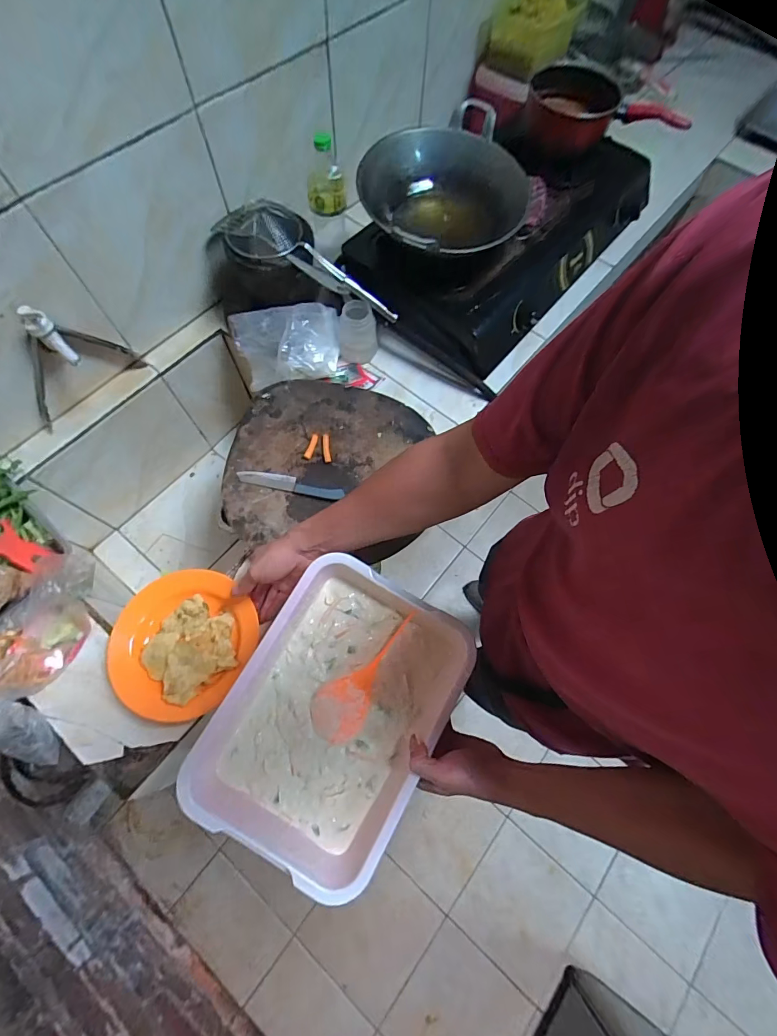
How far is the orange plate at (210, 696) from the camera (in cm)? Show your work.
Opposite edges: (184, 569), (184, 723)
Real size ≈ 23.1 cm
Size in the image = 723 - 569 = 154 px
Focal length ≈ 420 px
Depth = focal length * real size / size in the image = 420 * 23.1 / 154 = 63.0 cm
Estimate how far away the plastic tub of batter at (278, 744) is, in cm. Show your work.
Opposite edges: (410, 594), (255, 854)
Real size ≈ 37.3 cm
Size in the image = sqrt((410 - 255)^2 + (854 - 594)^2) = 303 px
Depth = focal length * real size / size in the image = 420 * 37.3 / 303 = 51.7 cm
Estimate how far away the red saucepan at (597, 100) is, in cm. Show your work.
Opposite edges: (533, 143), (675, 110)
Real size ≈ 30.6 cm
Size in the image = sqrt((675 - 533)^2 + (143 - 110)^2) = 146 px
Depth = focal length * real size / size in the image = 420 * 30.6 / 146 = 88.0 cm
